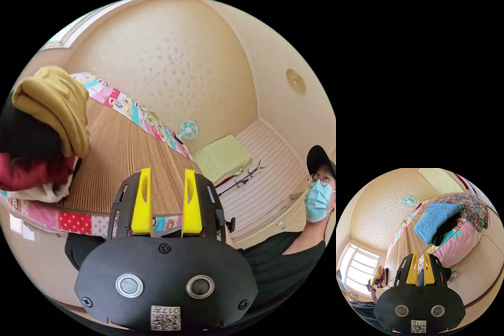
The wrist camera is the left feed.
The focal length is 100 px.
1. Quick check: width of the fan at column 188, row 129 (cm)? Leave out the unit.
35
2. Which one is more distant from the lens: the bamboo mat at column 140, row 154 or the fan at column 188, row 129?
fan
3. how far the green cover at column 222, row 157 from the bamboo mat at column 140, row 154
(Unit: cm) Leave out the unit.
220
